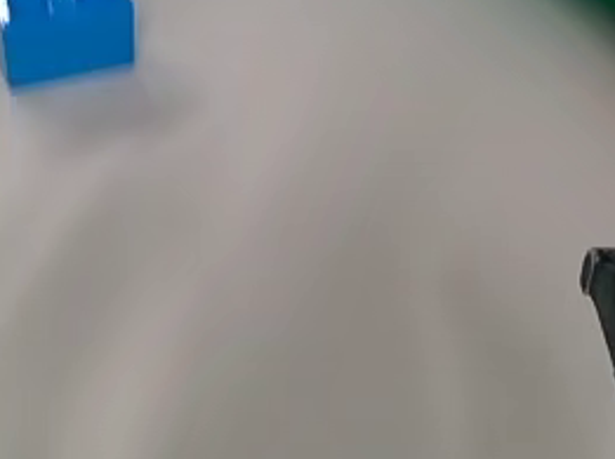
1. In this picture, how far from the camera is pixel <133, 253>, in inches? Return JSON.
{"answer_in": 7.6}
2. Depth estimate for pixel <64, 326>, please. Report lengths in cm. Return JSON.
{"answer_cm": 17.8}
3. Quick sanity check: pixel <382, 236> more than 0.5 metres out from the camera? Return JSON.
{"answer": false}
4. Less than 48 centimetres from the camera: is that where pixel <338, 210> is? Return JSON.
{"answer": true}
